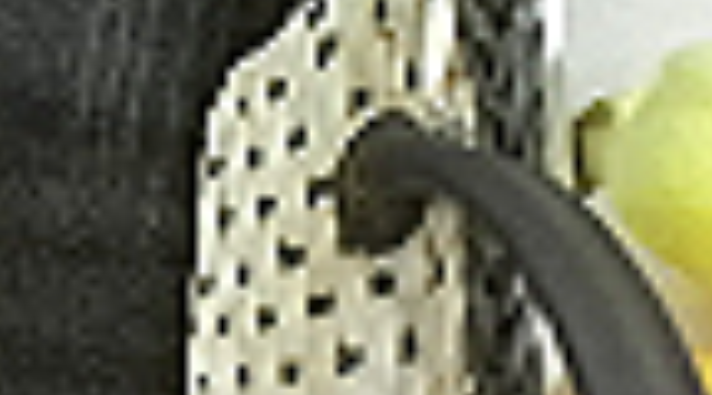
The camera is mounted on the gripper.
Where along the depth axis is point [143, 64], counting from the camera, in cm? 31
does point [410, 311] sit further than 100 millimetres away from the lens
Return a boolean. true
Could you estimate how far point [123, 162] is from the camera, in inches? 12
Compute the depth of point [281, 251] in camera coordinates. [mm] 231
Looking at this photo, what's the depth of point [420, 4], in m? 0.18
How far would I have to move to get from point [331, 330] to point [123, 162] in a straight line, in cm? 13
